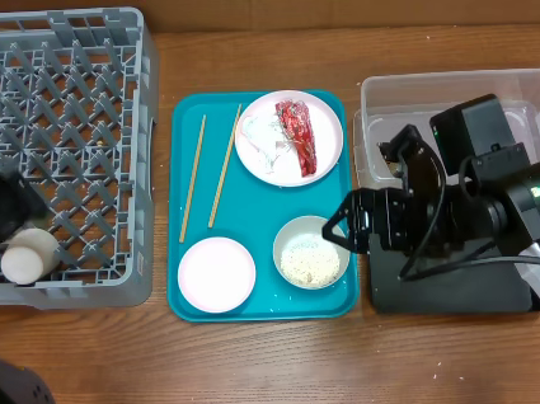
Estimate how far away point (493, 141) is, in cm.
50.5
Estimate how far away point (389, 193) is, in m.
0.590
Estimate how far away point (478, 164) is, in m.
0.504
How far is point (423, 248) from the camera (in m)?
0.607
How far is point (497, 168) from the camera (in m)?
0.506
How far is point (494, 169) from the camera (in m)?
0.505
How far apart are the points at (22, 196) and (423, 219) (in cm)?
45.6
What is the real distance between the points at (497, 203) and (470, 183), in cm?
9.1
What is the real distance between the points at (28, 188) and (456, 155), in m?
0.479
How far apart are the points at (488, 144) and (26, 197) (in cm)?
50.8
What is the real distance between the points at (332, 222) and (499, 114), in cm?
21.1
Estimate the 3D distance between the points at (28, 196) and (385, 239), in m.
0.413
